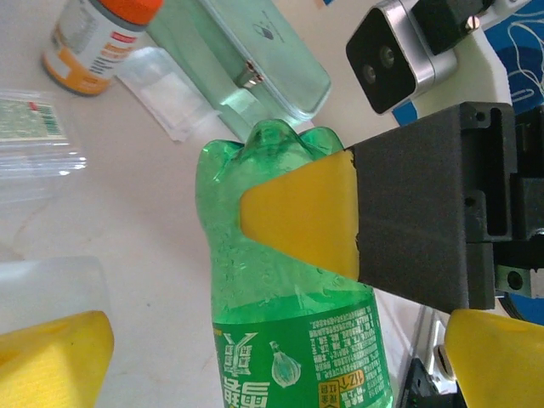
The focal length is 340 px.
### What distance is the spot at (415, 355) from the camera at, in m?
Around 0.533 meters.

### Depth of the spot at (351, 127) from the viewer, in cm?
Roughly 69.9 centimeters from the viewpoint.

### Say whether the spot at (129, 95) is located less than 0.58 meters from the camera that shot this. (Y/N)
Y.

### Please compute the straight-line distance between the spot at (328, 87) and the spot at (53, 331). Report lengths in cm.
I'd say 52.4 centimeters.

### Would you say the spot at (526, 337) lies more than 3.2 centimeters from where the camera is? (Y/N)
Y.

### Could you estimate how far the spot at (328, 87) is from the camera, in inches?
Roughly 21.0 inches from the viewpoint.

